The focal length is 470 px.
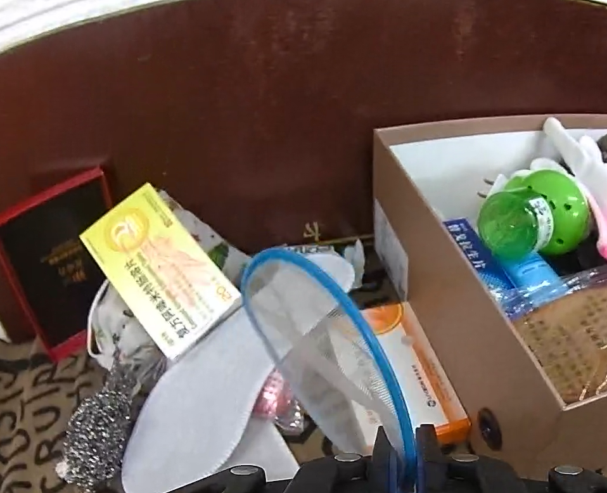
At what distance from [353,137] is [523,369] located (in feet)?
0.79

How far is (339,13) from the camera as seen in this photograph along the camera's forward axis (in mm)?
315

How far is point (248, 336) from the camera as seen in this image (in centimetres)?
31.1

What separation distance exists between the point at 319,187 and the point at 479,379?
213 mm

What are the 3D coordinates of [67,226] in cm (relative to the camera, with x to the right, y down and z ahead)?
(-18.6, -2.2, 34.0)

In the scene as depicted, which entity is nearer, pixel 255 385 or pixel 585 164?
pixel 255 385

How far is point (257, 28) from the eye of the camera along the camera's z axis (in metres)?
0.31

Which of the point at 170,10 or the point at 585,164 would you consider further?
the point at 585,164

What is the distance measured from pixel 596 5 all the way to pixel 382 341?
34.8cm

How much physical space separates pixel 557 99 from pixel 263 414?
1.183 ft

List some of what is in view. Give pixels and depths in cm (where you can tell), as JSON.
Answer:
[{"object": "red-edged black box", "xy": [47, 255], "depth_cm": 33.8}, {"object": "yellow carton", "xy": [155, 267], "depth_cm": 31.7}, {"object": "small net", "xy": [332, 350]}, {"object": "brown cardboard box", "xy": [510, 400], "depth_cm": 19.8}, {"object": "steel scourer", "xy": [95, 438], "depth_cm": 25.5}, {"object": "orange carton", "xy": [434, 394], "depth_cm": 27.5}]

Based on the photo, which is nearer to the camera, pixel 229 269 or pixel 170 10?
pixel 170 10

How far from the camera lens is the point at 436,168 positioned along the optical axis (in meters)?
0.38

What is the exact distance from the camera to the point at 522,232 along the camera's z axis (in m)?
0.27

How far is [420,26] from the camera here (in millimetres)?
326

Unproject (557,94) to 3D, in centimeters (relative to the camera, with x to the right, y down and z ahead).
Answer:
(21.9, -14.7, 37.0)

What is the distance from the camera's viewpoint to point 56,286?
354mm

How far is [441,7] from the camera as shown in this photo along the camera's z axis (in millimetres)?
320
